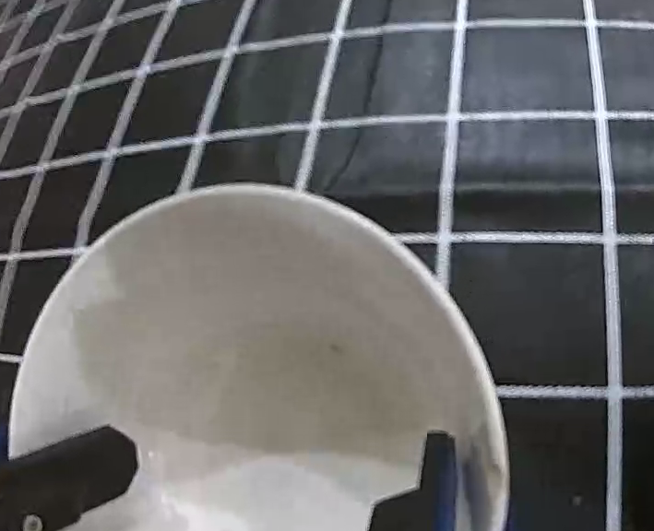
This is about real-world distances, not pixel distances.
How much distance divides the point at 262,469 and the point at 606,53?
18.0cm

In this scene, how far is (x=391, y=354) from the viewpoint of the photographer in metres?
0.13

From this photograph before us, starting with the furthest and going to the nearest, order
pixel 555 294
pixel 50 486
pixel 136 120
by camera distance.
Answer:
pixel 136 120, pixel 555 294, pixel 50 486

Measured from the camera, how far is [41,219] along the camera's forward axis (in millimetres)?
241

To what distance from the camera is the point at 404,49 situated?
8.04 inches

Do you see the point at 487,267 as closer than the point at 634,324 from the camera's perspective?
No

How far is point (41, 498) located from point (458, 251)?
13.3 cm

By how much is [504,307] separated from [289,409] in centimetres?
6.7

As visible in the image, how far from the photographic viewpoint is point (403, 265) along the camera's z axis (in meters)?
0.10

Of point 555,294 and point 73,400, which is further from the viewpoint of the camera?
point 555,294

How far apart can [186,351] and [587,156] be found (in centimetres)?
13.3

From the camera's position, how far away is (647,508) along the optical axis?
4.76 inches

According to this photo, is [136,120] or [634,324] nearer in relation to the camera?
[634,324]

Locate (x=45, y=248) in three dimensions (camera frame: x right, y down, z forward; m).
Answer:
(-0.129, -0.009, 0.233)

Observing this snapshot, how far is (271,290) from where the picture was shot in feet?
0.44

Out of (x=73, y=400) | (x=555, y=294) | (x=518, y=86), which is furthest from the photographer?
(x=518, y=86)

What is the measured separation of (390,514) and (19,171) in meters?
0.26

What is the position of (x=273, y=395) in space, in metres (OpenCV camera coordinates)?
(-0.015, 0.035, 0.150)

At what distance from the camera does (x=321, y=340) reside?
0.14m

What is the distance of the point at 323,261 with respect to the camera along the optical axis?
119mm

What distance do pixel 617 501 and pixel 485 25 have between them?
6.84 inches

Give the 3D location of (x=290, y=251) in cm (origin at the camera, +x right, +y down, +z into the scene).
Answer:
(-0.8, -0.3, 12.1)

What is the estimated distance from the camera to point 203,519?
14.4cm
